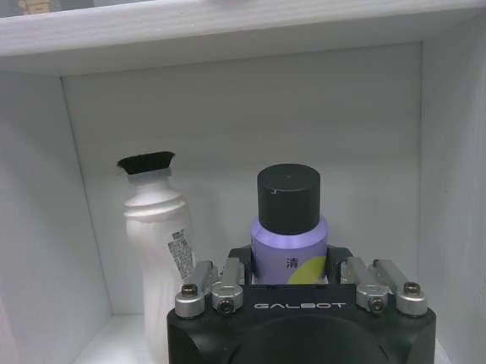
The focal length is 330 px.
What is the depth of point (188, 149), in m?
0.26
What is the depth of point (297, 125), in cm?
24.5
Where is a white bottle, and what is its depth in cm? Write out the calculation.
Position in the image: (158, 223)
Edges: (141, 265), (194, 256)
Apparent size = sqrt((194 - 141)**2 + (265 - 256)**2) = 54 px
Physical size ~ 3.2 cm
Distance = focal length * physical size / apparent size = 330 * 3.2 / 54 = 19.6 cm
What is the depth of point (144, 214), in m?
0.20
